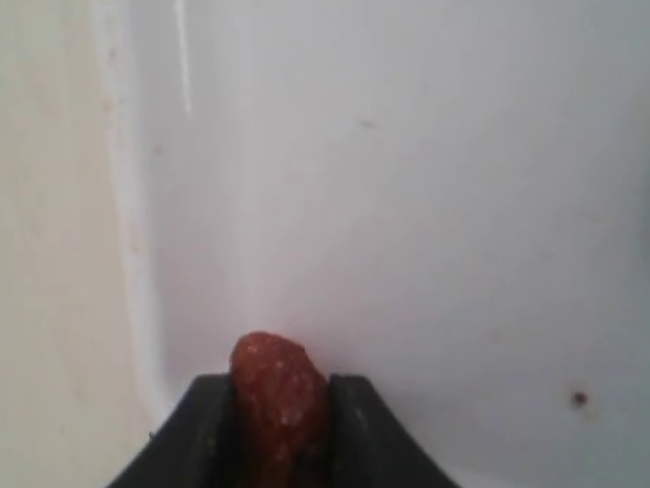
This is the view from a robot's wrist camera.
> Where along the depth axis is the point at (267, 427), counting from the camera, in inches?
~4.2 in
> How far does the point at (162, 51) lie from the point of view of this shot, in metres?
~0.107 m
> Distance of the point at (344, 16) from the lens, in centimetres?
~9.9 cm
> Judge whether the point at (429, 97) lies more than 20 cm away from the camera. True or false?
False
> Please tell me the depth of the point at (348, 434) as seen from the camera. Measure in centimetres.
~9.8 cm
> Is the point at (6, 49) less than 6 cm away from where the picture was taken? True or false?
False
